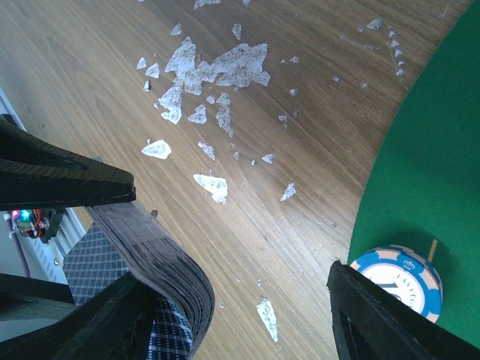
tool tip to the orange-blue chip = 79 millimeters
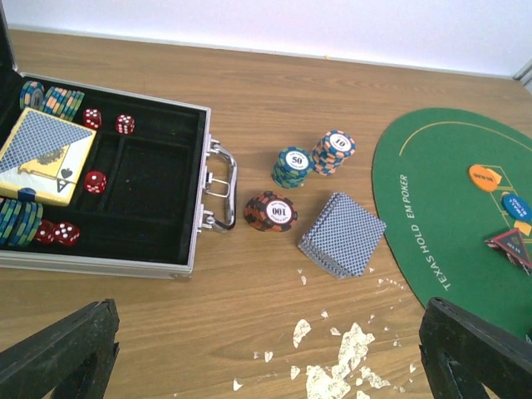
tool tip to the open case near (195, 191) = 243 millimeters
